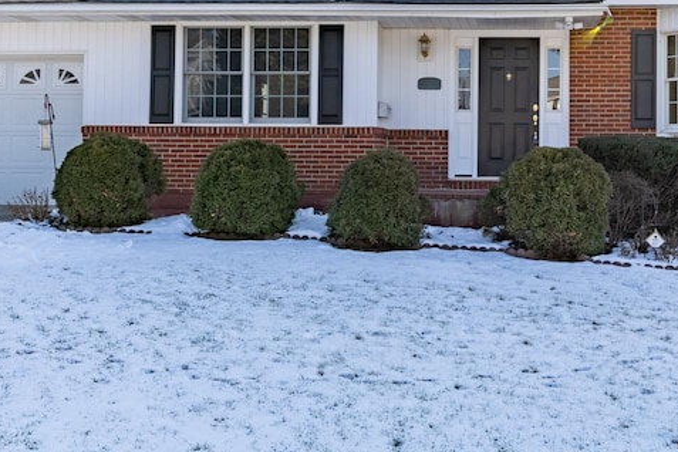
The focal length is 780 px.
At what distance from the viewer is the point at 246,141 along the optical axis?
931 cm

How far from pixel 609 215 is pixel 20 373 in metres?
6.11

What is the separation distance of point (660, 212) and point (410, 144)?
12.3 feet

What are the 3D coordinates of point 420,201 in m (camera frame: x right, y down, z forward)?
(0.89, -0.28, 8.41)

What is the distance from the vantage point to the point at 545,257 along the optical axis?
7.93 m

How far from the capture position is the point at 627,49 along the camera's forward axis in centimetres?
1047

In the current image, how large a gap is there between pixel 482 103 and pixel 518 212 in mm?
3332

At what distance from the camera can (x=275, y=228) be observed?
29.5 ft

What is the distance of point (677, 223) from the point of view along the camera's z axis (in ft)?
28.6

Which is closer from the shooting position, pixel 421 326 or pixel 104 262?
pixel 421 326

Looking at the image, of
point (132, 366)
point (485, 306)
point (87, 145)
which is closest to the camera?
point (132, 366)

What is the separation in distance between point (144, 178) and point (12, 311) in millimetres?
4244

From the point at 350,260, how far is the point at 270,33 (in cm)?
479

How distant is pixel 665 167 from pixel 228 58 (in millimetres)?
6320

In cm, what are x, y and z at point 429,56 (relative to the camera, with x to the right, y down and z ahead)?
(131, -244, 1091)

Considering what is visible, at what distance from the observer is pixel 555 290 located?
6.52m

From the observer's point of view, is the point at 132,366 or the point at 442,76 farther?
the point at 442,76

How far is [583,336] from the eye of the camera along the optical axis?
526cm

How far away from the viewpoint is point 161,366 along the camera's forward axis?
4827 millimetres

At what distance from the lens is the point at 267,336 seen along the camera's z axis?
5332mm

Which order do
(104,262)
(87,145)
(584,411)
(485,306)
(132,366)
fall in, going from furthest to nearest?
1. (87,145)
2. (104,262)
3. (485,306)
4. (132,366)
5. (584,411)

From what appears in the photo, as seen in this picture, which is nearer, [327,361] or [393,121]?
[327,361]

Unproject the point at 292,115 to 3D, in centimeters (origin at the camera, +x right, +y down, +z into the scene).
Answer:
(-65, -160, 1126)
